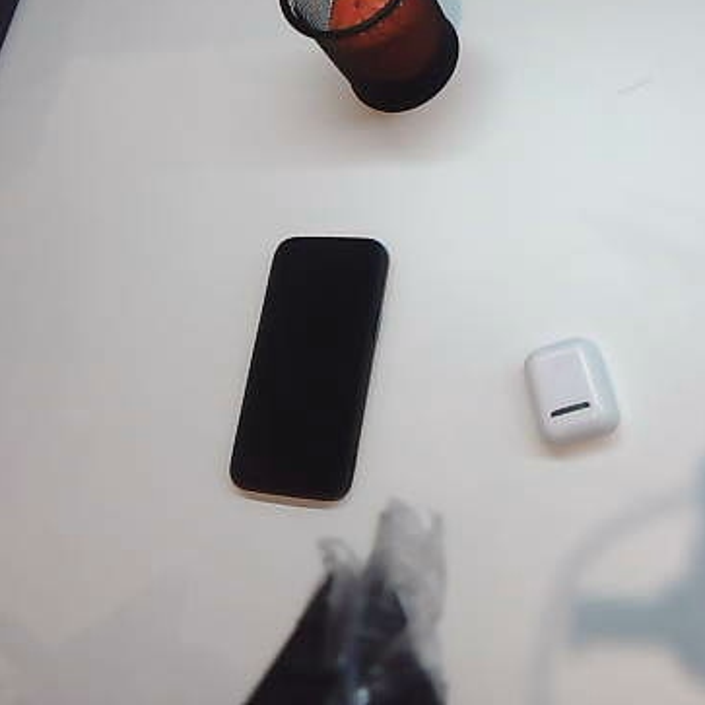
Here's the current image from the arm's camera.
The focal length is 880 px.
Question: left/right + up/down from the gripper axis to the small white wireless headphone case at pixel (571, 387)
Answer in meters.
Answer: The gripper should go 0.073 meters right and 0.238 meters down.

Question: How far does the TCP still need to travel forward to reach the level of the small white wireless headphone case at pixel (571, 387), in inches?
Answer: Estimated 12.0 inches.

